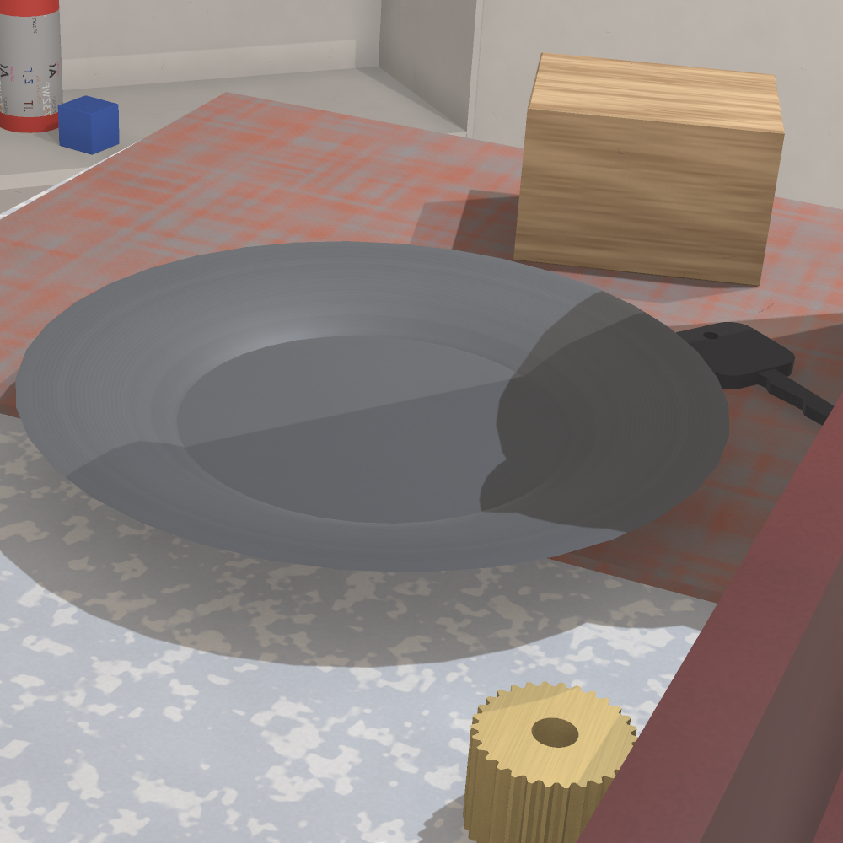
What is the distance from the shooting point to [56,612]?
1.067 ft

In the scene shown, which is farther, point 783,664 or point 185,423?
point 185,423

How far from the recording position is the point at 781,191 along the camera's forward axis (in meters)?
1.552

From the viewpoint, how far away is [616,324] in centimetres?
41.5

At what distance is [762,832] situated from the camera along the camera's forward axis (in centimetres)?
20.9

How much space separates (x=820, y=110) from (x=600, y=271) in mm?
1095

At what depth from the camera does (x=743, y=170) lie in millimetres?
459

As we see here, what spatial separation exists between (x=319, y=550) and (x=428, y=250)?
0.468ft

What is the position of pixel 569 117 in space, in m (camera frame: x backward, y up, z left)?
(-0.458, 0.079, -0.039)

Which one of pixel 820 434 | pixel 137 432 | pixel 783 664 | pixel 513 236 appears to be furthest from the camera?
pixel 513 236

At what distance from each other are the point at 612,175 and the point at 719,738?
30.1cm

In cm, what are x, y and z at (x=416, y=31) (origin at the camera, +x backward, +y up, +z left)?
(-173.1, 38.5, 0.5)

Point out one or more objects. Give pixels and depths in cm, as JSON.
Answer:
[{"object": "plate", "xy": [372, 406], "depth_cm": 39.0}, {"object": "block", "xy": [649, 169], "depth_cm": 46.2}]

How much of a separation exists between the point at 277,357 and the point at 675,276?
124mm

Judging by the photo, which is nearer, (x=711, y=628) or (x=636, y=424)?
(x=711, y=628)

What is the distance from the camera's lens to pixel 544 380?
0.405m

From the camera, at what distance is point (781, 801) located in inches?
8.66

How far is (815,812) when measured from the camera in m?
0.266
